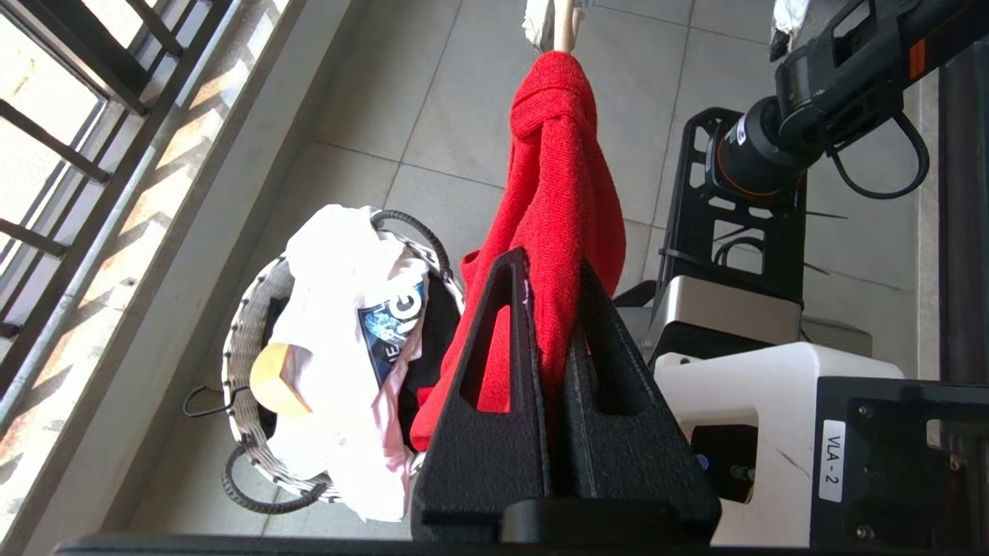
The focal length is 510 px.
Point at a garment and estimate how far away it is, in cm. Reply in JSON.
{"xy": [351, 319], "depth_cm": 73.3}
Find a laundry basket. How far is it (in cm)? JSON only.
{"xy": [269, 288], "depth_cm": 77.4}
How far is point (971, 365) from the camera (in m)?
1.018
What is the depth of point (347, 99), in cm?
129.5
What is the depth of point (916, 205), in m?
1.207
